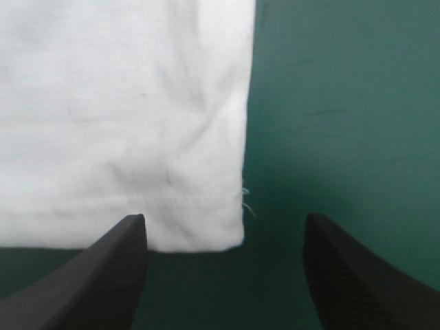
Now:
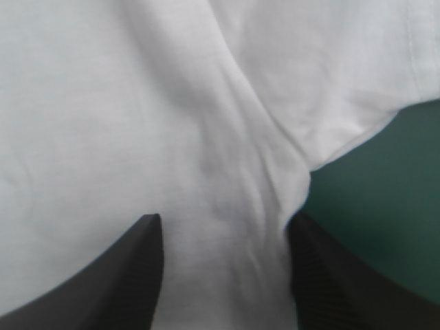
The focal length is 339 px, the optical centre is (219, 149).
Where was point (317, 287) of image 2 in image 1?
on the gripper
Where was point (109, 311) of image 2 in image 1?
on the gripper
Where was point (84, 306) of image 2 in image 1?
on the gripper
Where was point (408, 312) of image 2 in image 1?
on the gripper
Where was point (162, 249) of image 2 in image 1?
on the gripper
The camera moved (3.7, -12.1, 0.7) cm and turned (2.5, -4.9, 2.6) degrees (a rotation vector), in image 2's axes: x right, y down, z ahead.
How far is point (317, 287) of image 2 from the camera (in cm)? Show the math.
Same point in image 1: it moves with the camera, so can't triangulate
Depth by eye ~ 9.1 cm
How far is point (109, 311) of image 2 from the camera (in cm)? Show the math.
Same point in image 1: it moves with the camera, so can't triangulate
Depth by eye ~ 7.0 cm
